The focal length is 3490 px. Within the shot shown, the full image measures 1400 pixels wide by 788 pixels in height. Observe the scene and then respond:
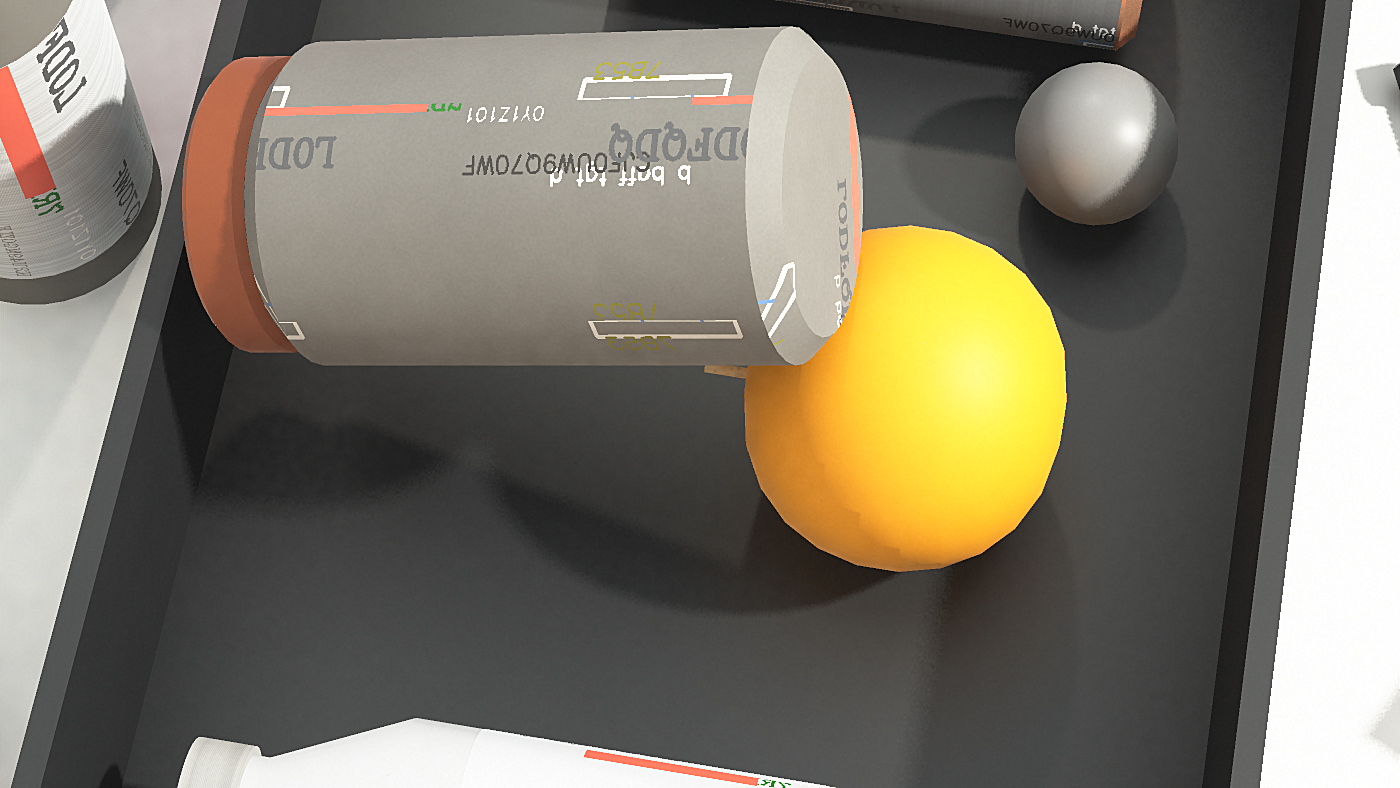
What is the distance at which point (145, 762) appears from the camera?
81.7cm

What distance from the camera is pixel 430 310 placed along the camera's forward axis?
29.59 inches

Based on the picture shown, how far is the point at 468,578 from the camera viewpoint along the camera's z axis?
83.4 cm

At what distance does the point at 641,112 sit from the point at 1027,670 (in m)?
0.179

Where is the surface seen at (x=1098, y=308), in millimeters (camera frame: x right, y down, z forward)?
(98, -21, 861)

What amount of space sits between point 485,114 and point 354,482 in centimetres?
13.7

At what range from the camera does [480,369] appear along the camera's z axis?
856 mm

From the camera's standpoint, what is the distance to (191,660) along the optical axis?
0.827 m

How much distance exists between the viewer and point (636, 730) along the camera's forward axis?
819 mm

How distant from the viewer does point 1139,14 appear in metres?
0.859

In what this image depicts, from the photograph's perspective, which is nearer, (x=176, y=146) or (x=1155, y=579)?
(x=1155, y=579)

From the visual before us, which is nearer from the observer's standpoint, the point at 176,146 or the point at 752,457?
the point at 752,457

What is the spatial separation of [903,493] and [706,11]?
17.6 cm

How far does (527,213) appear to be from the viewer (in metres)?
0.734

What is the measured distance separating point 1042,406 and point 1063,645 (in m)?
0.071

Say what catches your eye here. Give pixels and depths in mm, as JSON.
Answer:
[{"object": "ball", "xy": [1096, 143], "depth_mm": 837}]

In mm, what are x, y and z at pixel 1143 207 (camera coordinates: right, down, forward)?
(108, -45, 852)
